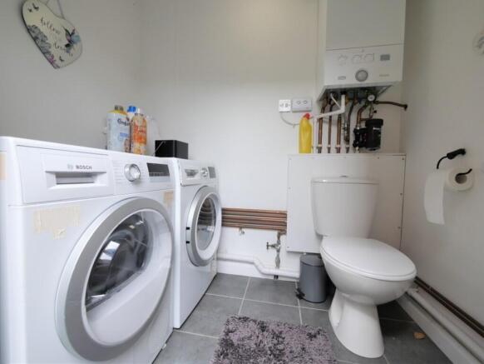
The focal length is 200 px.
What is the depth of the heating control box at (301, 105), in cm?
140.4
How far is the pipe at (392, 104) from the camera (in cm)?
119.4
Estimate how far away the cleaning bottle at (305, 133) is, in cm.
134.8
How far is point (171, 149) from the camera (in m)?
1.215
